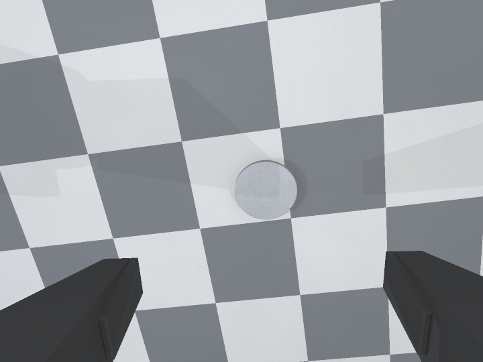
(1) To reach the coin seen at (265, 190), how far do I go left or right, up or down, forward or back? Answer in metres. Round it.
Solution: 0.00 metres right, 0.01 metres up and 0.03 metres forward to get there.
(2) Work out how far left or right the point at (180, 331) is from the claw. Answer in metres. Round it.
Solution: Maybe 0.03 metres left.
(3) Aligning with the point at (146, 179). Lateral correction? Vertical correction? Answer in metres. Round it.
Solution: I'd say 0.04 metres left and 0.01 metres up.
